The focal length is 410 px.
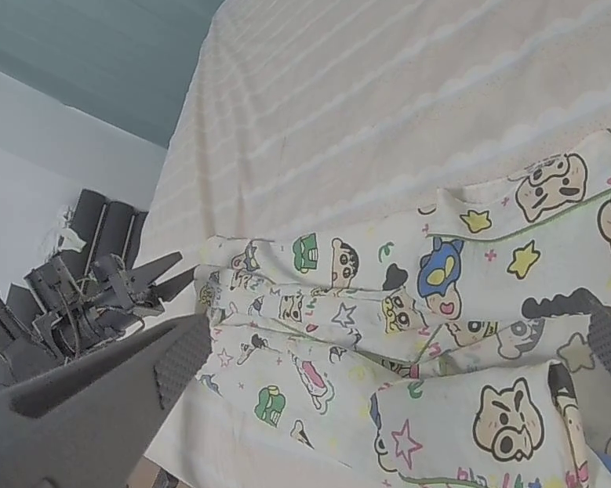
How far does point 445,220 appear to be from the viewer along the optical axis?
271 millimetres

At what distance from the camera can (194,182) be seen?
86.2 centimetres

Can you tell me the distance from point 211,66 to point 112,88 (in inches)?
53.12

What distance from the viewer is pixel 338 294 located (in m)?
0.379

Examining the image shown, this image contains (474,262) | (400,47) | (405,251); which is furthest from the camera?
(400,47)

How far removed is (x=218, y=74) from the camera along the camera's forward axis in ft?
3.388

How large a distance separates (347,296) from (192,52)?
191.5 centimetres

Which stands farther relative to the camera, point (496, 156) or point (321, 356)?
point (321, 356)

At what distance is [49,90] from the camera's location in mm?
2179

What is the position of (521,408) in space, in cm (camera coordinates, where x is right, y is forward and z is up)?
(9.8, 18.1, -8.5)

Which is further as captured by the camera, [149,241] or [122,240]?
[122,240]

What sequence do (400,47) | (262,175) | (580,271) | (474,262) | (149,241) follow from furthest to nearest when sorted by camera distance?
1. (149,241)
2. (262,175)
3. (400,47)
4. (474,262)
5. (580,271)

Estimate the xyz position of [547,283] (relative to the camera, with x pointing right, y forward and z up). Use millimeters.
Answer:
(126, 197, -28)

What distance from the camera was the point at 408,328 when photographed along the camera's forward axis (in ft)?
0.996

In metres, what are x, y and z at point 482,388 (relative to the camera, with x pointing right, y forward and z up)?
(0.092, 0.212, -0.083)

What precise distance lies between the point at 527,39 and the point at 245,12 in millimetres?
1043

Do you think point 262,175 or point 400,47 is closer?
point 400,47

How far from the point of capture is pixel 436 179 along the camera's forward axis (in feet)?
1.062

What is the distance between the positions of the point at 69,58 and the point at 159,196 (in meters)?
1.454

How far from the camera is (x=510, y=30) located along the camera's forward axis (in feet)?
0.926

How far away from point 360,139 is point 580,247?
284 mm

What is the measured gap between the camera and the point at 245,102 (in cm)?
77.4

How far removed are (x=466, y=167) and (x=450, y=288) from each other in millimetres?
107
